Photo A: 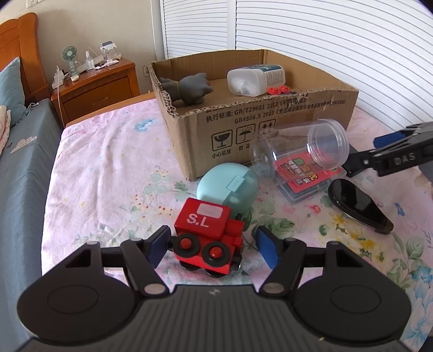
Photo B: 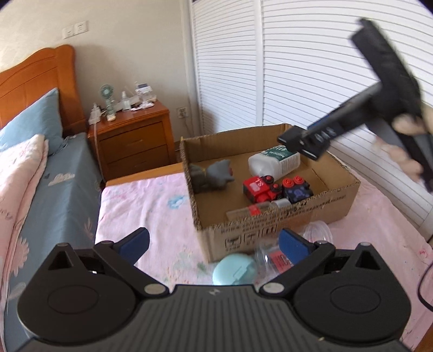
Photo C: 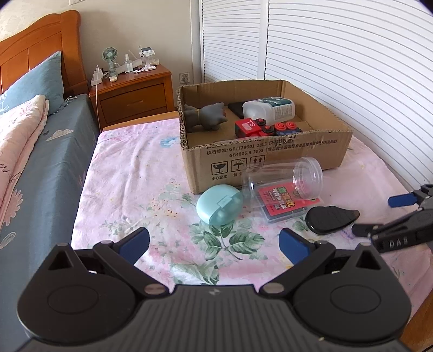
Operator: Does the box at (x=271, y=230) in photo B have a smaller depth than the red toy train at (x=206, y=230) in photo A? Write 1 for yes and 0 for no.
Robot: 0
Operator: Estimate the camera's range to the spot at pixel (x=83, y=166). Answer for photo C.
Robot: About 640 mm.
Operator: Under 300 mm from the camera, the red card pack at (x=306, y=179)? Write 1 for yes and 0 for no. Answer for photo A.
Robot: 1
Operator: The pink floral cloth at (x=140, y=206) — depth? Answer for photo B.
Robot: About 360 mm.
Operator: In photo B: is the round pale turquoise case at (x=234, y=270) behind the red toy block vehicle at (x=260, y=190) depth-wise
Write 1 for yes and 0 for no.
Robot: 0
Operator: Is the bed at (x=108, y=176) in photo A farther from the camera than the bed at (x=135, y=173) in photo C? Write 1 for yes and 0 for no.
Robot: 0
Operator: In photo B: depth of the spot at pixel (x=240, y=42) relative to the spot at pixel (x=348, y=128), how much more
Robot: About 641 mm.
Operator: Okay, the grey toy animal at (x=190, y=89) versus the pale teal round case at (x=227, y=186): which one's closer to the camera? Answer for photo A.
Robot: The pale teal round case.
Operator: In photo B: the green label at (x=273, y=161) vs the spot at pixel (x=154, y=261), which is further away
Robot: The green label at (x=273, y=161).
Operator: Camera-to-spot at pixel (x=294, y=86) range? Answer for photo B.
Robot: About 609 mm.
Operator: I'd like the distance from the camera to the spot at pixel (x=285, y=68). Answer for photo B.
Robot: About 608 mm.
